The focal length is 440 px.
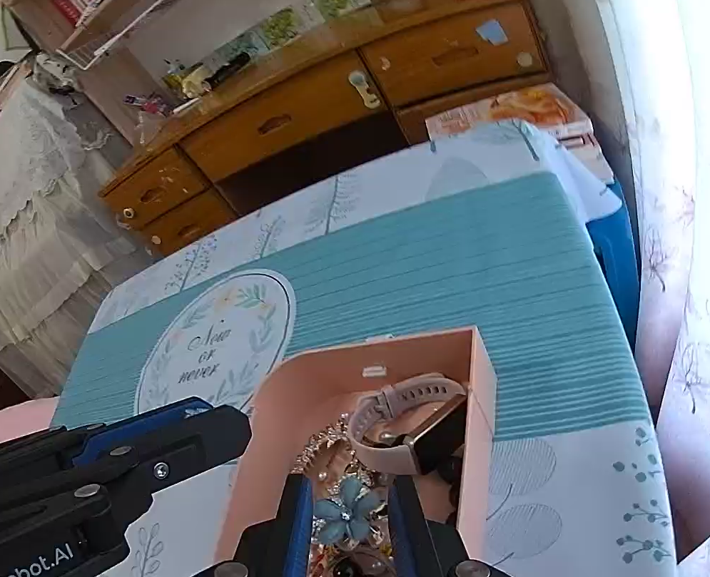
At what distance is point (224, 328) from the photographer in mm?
404

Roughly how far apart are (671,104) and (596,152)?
262mm

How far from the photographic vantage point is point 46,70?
3.154ft

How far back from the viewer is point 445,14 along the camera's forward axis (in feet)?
2.258

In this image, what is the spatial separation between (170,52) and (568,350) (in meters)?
1.551

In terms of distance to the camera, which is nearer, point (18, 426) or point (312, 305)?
point (312, 305)

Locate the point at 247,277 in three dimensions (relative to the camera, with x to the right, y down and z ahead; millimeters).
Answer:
(-110, -13, 444)

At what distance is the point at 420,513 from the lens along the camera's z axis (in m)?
0.090

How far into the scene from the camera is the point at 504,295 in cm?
27.6

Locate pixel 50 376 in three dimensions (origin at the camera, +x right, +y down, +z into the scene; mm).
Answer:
(-1452, 338, 1688)

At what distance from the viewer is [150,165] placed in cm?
101.8

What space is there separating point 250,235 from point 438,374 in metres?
0.333

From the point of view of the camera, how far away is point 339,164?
3.253 feet

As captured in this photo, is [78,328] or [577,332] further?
[78,328]

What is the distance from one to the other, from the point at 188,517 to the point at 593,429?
277 millimetres

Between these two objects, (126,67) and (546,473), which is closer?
(546,473)

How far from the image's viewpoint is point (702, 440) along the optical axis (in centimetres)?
33.7

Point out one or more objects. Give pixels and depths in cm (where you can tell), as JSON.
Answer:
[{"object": "pale watch", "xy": [399, 421]}, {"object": "pink box", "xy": [479, 434], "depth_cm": 18.6}, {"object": "blue flower brooch", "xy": [347, 516]}]
